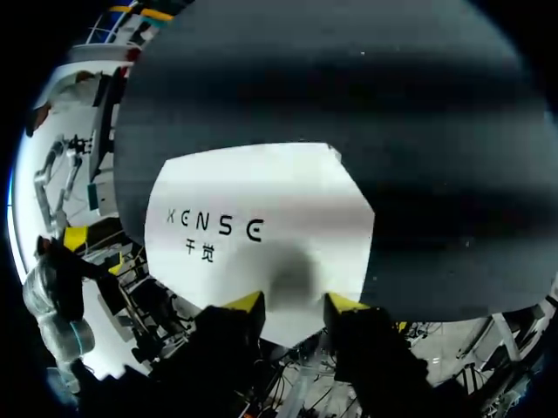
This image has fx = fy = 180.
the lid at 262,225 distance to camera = 11.9 centimeters
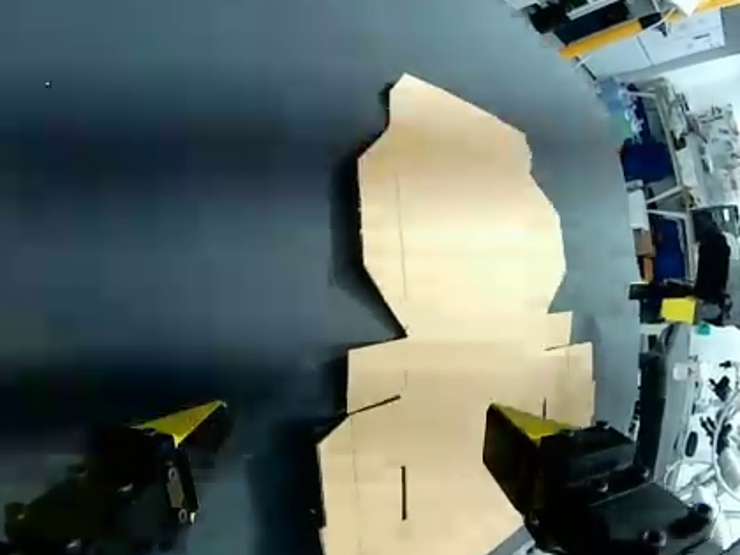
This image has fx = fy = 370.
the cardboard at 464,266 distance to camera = 26.0 centimeters
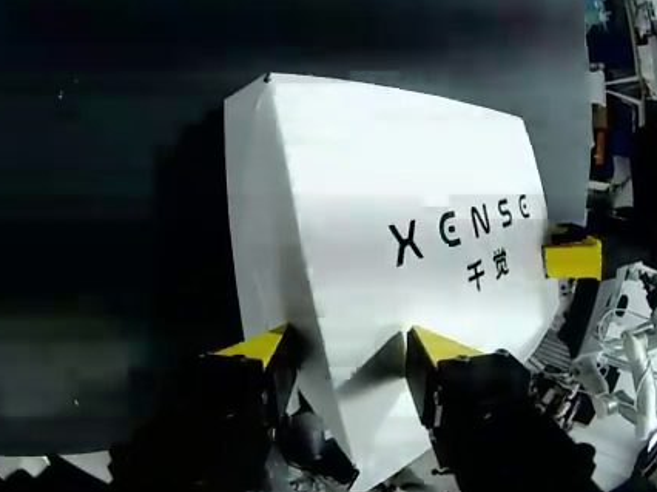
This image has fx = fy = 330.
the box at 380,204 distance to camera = 11.4 centimeters
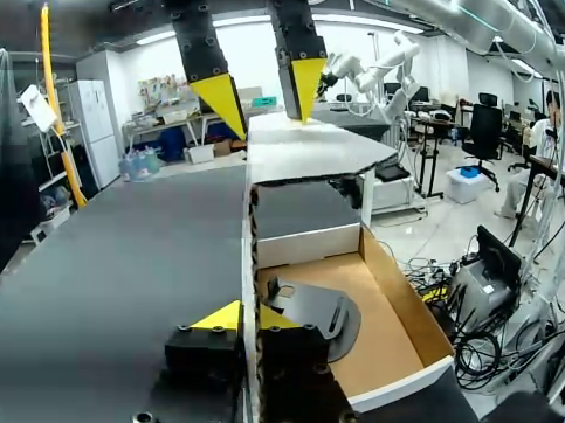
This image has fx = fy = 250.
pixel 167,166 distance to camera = 398.3 centimeters
